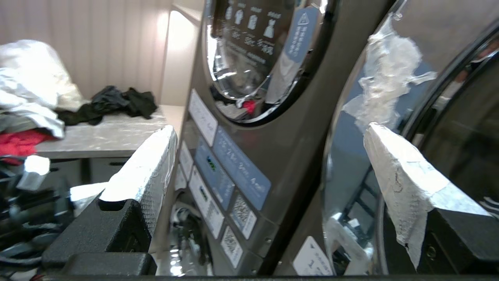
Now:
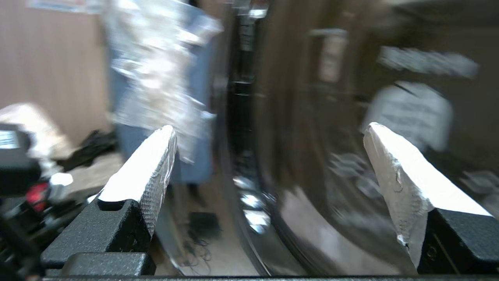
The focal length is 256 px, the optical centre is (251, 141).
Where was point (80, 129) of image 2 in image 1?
[94, 81]
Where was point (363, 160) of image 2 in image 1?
hidden
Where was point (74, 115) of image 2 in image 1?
[90, 65]
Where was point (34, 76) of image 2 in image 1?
[51, 13]
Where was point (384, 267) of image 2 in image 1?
out of view
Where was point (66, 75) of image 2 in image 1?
[87, 18]
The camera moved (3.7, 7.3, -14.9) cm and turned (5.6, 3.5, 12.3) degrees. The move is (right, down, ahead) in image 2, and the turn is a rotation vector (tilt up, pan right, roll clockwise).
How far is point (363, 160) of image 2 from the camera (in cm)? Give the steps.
Same point in image 1: hidden, so can't triangulate
Estimated depth ≈ 46.4 cm
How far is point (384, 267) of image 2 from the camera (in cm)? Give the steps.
Same point in image 1: out of view, so can't triangulate
Estimated depth ≈ 43.6 cm
